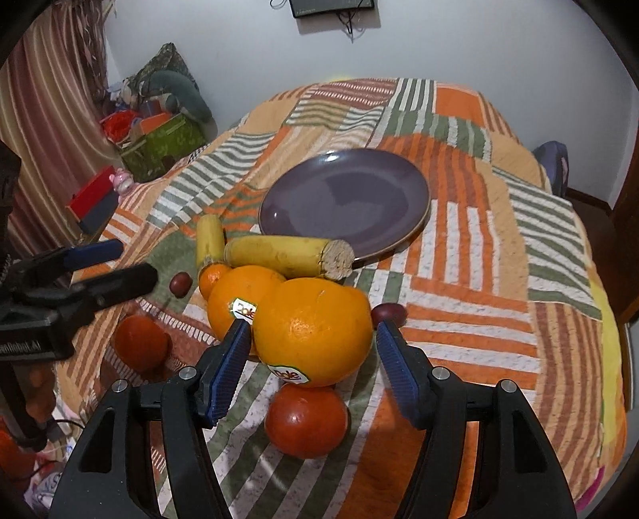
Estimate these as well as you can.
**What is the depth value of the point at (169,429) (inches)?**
1.7 in.

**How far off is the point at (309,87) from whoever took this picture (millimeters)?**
Depth: 509 mm.

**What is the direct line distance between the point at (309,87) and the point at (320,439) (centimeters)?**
It comes to 67.4 cm.

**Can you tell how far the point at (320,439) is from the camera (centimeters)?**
Maybe 10.0 cm.

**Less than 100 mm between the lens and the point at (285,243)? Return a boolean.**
false

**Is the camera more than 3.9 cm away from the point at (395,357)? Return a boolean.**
true

